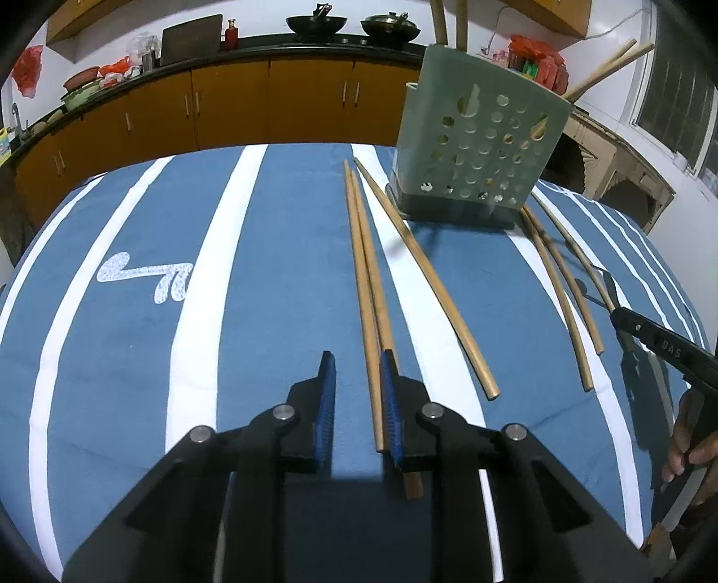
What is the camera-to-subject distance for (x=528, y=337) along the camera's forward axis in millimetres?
157

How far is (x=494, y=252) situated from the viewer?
0.21 m

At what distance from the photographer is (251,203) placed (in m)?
0.21

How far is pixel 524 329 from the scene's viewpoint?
16.1 centimetres

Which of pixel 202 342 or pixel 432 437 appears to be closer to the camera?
pixel 432 437

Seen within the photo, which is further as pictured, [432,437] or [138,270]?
[138,270]

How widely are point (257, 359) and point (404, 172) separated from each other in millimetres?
169

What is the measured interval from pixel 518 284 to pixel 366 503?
0.18 m

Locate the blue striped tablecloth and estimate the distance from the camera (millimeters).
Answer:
(278, 251), 179 millimeters

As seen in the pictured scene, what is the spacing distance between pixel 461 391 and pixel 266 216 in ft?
0.60

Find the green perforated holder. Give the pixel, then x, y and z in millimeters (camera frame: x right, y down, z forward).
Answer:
(480, 148), at (92, -108, 172)

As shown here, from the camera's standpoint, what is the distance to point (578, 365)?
0.478 feet

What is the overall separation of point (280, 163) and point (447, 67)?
199mm

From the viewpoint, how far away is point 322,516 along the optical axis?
0.280 feet

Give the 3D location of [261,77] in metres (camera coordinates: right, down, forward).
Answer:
(-0.432, -0.960, 0.893)

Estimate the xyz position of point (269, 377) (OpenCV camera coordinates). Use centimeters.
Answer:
(-4.3, 4.1, 12.4)

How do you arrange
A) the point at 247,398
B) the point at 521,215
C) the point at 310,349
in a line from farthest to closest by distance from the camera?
1. the point at 521,215
2. the point at 310,349
3. the point at 247,398

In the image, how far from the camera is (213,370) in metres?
0.12

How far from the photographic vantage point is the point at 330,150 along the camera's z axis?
29.6cm
